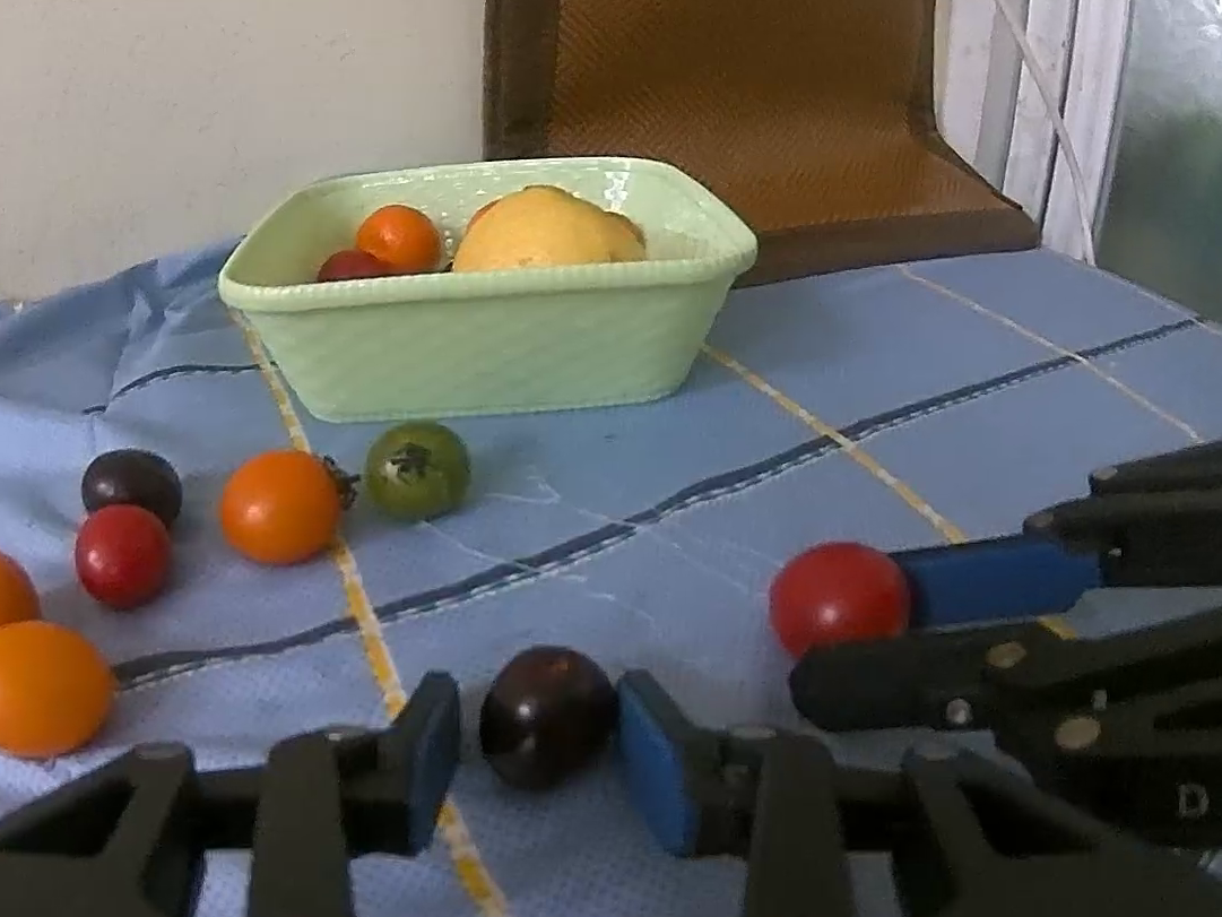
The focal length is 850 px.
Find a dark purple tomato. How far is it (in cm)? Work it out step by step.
Position in the image: (548, 718)
Opposite edges: (490, 765), (604, 670)
Size in the image = sqrt((604 - 490)**2 + (765 - 670)**2) = 148 px
Physical size ~ 2.7 cm
Depth = focal length * physical size / size in the image = 850 * 2.7 / 148 = 15.5 cm
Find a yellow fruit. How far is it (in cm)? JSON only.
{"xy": [552, 232], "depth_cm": 24.8}
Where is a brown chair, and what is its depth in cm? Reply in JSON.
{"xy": [733, 28], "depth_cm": 43.8}
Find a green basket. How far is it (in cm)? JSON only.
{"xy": [484, 356], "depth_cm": 25.1}
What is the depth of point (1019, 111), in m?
0.550
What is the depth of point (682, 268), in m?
0.232
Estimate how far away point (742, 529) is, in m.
0.218
